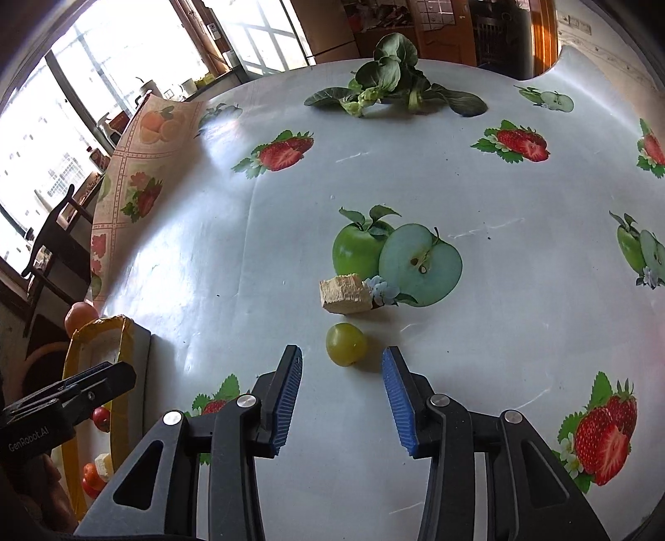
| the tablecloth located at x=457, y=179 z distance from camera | 7 in |
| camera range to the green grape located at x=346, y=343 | 6 in |
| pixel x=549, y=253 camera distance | 5 in |
